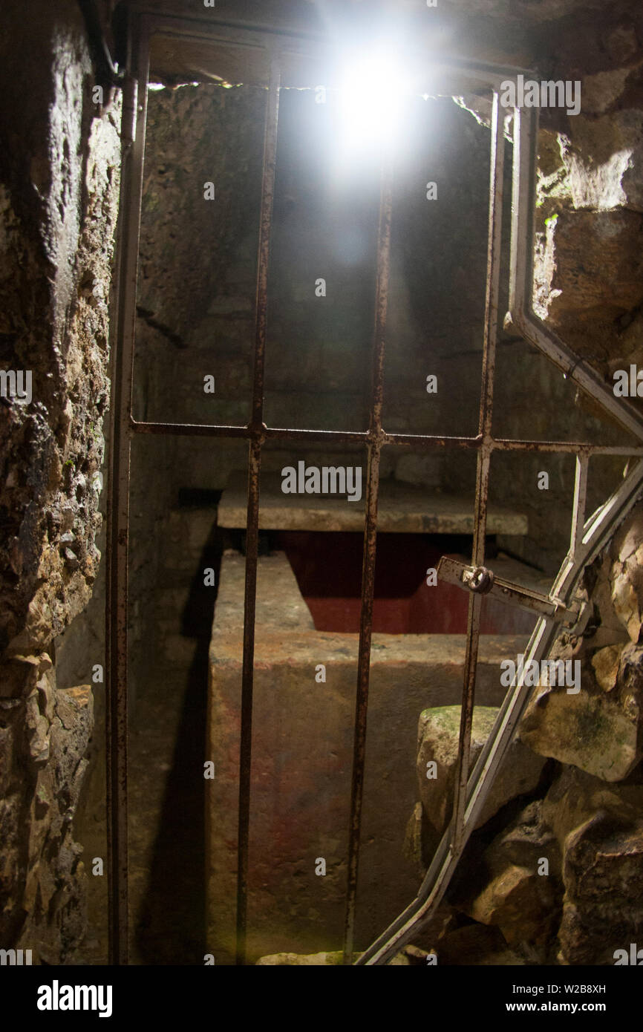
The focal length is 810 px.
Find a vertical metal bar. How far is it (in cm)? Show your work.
Location: (119, 500)
Edge pixels: (113, 962), (142, 30)
Span in the image = √((142 - 113)² + (962 - 30)²) = 932 px
Actual span ≈ 158.9 cm
Depth = focal length · actual span / span in the image = 810 · 158.9 / 932 = 138.1 cm
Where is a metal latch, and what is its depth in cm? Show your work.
Location: (508, 592)
Edge pixels: (438, 565), (580, 618)
Span in the image = √((580 - 438)² + (618 - 565)²) = 152 px
Actual span ≈ 27.8 cm
Depth = focal length · actual span / span in the image = 810 · 27.8 / 152 = 148.1 cm
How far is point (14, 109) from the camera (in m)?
1.148
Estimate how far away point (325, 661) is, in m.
2.214
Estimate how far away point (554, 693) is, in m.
1.538
